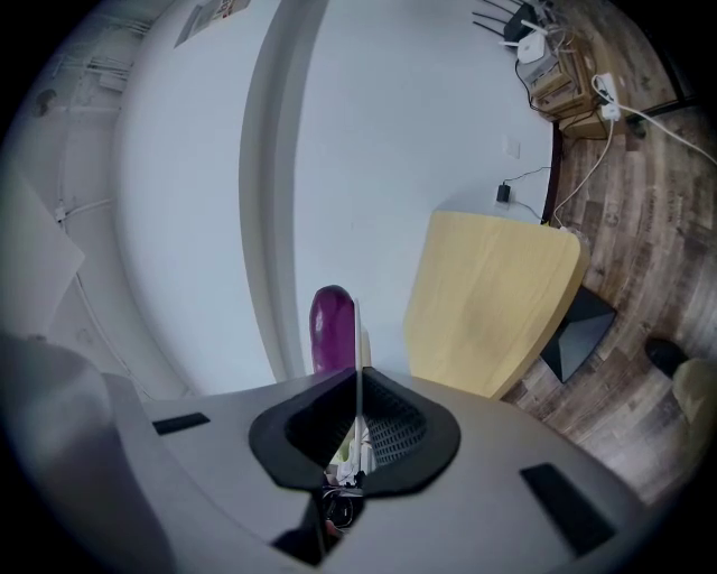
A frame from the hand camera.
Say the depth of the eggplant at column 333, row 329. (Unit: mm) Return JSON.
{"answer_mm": 138}
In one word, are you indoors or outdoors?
Indoors
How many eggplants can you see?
Just one
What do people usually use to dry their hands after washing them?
A towel
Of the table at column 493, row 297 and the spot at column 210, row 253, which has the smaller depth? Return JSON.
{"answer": "table at column 493, row 297"}
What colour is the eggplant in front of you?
The eggplant is purple.
